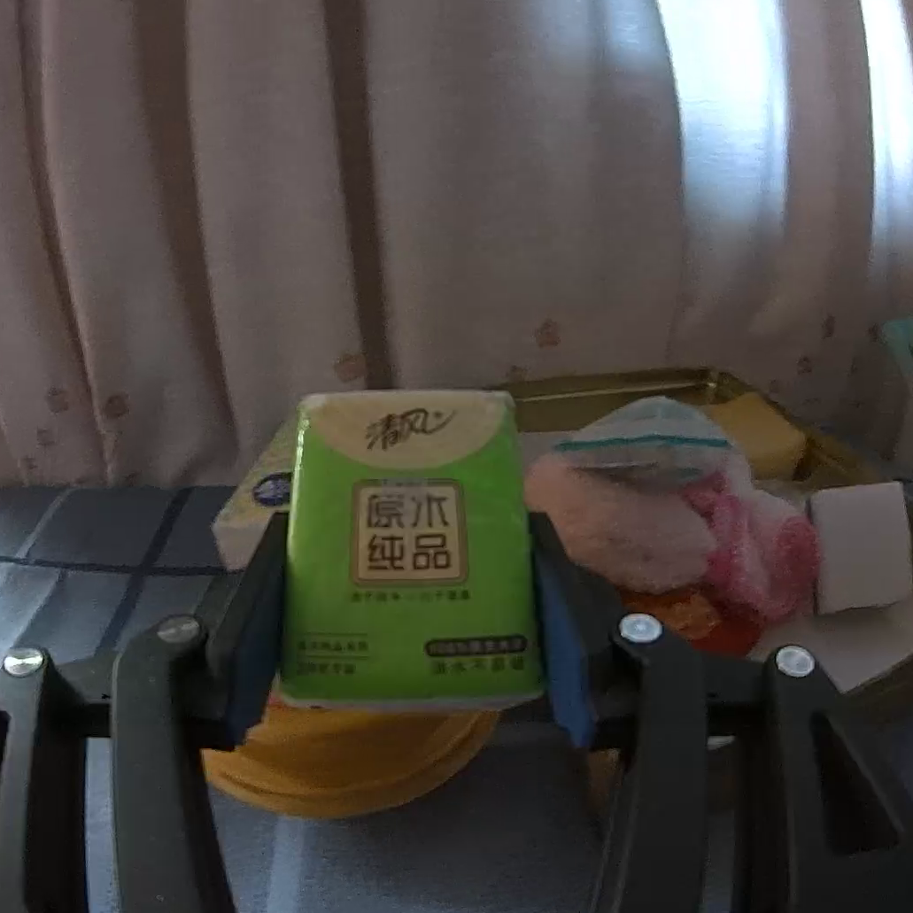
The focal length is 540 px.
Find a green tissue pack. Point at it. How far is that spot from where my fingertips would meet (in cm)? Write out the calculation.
Where the fingertips would meet: pixel (407, 530), depth ≈ 13.1 cm
Green tissue pack: pixel (406, 536), depth ≈ 9.8 cm
Forward = object depth - fingertip depth = 9.8 - 13.1 = -3.3 cm
Right of the fingertips ≈ 0.0 cm
Down from the fingertips ≈ -0.8 cm
Straight-line distance = √(forward² + right² + down²) = √((-3.3)² + 0.0² + (-0.8)²) = 3.4 cm
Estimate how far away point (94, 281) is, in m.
0.279
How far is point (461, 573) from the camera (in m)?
0.094
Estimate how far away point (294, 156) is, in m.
0.274
